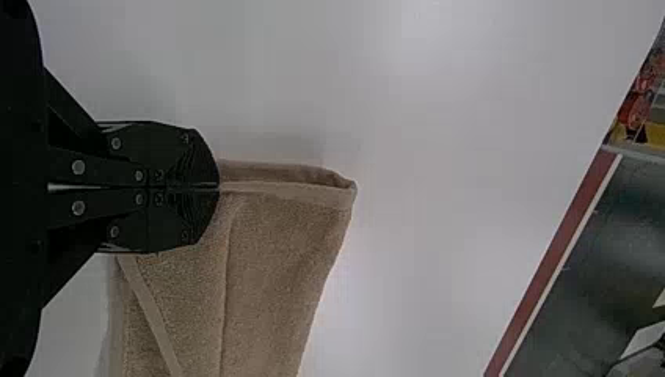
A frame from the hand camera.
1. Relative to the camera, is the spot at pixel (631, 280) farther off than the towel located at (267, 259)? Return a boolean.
True
